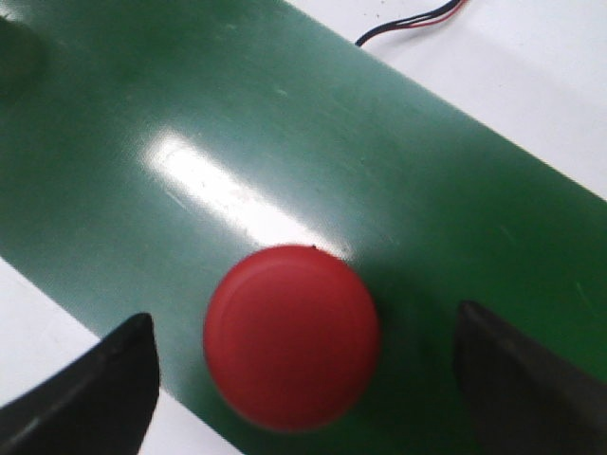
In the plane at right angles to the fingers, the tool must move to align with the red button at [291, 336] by 0.4 centimetres left and 0.5 centimetres up.
